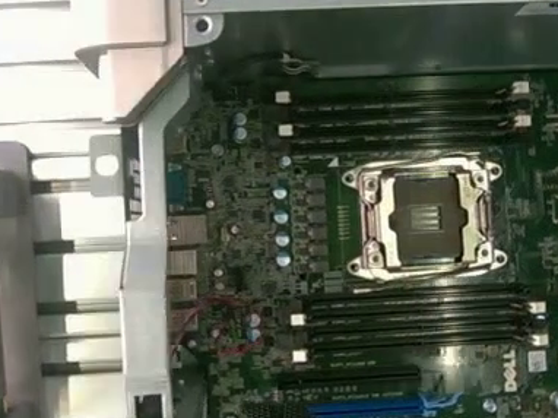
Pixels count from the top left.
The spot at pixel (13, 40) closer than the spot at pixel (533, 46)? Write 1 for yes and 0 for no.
0
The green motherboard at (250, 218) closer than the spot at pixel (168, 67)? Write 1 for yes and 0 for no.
0
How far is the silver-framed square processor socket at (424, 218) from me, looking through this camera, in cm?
37
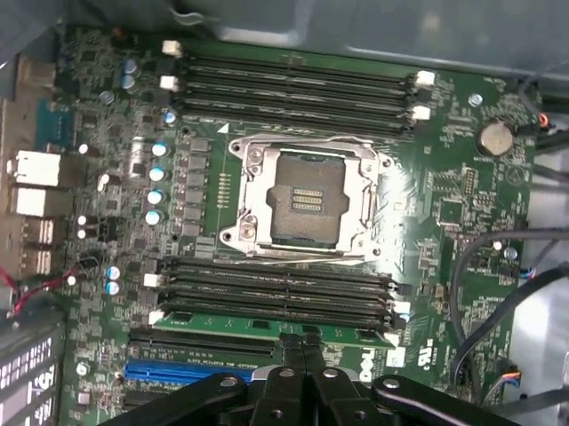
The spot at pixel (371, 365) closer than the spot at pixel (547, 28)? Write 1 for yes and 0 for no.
0
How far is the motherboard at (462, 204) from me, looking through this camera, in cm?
23
